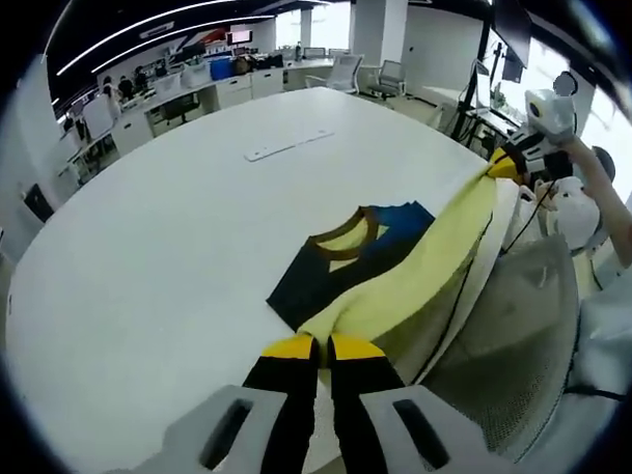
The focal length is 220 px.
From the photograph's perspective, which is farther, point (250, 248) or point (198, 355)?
point (250, 248)

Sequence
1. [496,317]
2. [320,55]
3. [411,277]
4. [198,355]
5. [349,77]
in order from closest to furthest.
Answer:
1. [411,277]
2. [198,355]
3. [496,317]
4. [349,77]
5. [320,55]

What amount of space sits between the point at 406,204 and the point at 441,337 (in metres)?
0.268

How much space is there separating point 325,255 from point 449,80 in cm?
487.5

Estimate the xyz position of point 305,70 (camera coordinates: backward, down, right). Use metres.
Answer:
(-2.386, -2.307, -0.158)

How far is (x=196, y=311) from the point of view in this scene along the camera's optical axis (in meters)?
0.275

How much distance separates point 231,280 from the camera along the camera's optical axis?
31.1cm

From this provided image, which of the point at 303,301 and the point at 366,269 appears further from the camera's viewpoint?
the point at 366,269

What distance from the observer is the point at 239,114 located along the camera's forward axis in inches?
31.12

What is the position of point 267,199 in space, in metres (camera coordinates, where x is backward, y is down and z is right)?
(-0.429, -0.075, -0.098)

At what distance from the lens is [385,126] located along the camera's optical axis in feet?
2.333

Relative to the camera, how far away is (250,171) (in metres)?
0.496

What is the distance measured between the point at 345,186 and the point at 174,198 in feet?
1.308

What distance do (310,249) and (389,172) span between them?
30.1 centimetres

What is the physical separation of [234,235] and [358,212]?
0.753 ft

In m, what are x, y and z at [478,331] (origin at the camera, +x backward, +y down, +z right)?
(-0.251, 0.148, 0.257)

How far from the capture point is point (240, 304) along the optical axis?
28.7cm

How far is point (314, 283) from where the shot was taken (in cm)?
30.9

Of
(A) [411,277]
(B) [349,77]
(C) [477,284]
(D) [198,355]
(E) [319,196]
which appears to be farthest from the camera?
(B) [349,77]

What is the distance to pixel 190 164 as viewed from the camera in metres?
0.536

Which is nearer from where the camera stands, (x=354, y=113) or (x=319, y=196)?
(x=319, y=196)

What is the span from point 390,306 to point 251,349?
0.652 feet

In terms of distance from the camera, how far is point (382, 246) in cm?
35.3
